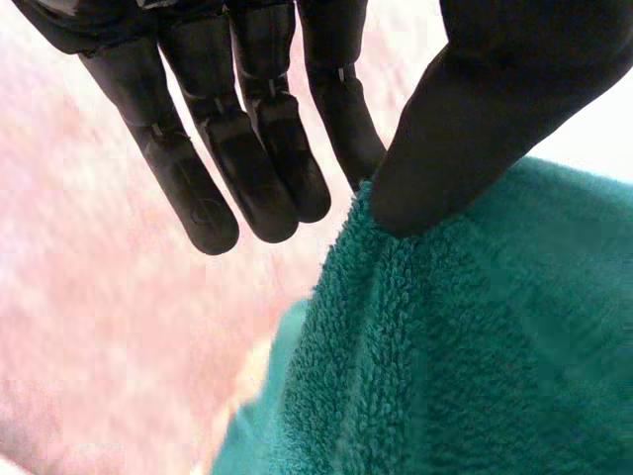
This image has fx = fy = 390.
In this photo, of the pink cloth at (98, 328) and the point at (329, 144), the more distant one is the point at (329, 144).
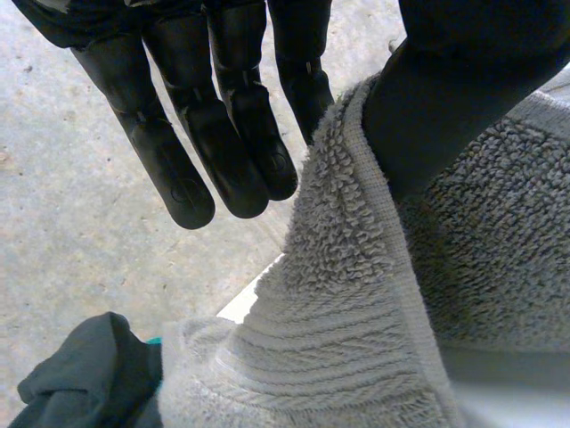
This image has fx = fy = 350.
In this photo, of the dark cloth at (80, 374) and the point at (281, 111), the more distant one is the point at (281, 111).
